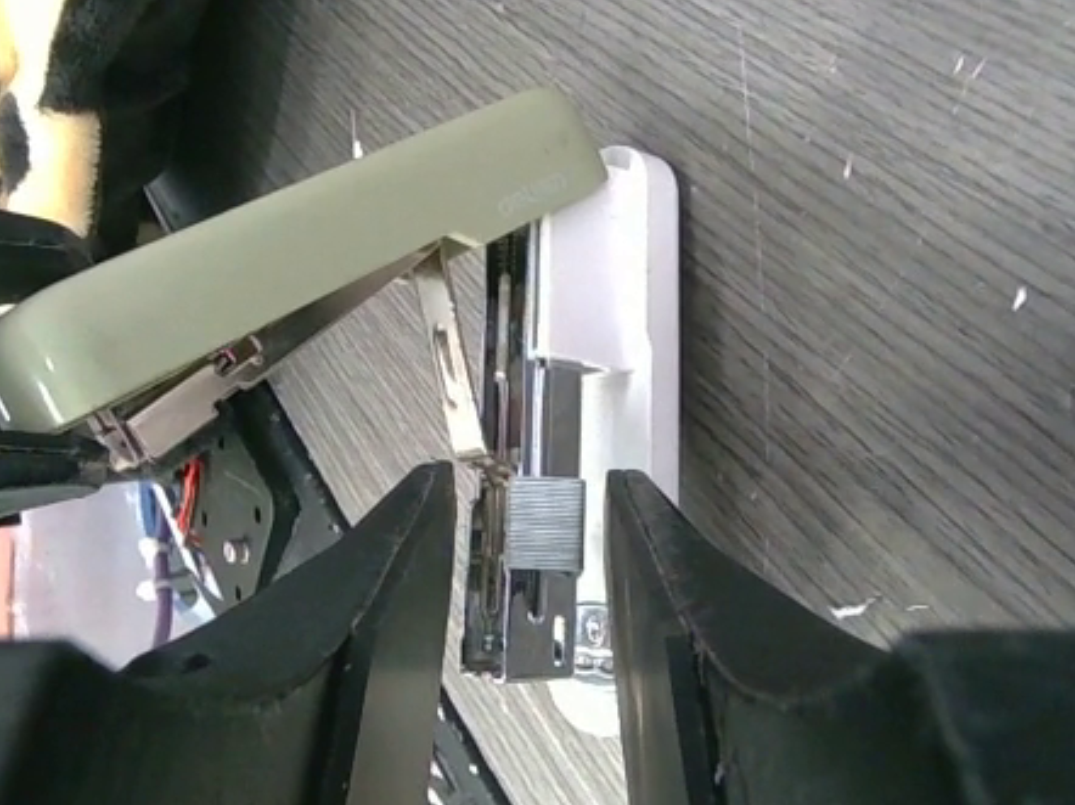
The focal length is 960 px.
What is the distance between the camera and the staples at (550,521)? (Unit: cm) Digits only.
15.1
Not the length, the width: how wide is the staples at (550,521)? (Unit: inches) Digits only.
0.5
